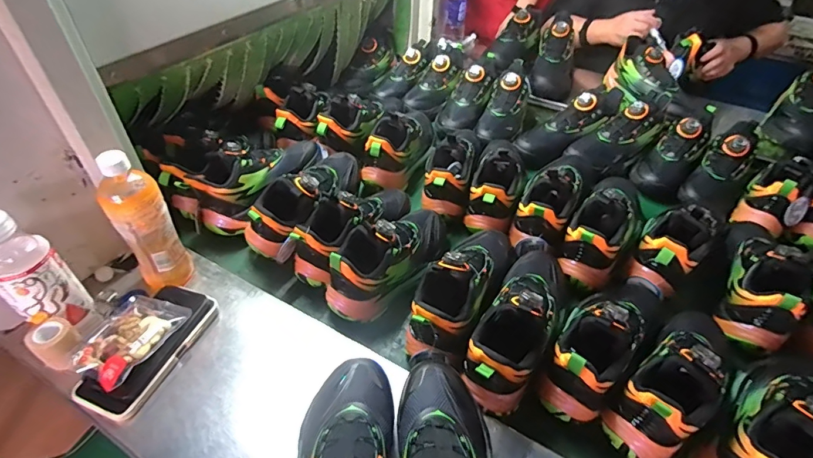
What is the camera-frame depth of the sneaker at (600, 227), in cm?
69.7
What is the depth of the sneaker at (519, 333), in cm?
55.5
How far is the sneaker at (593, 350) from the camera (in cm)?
54.3
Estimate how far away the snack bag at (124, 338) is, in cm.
53.1
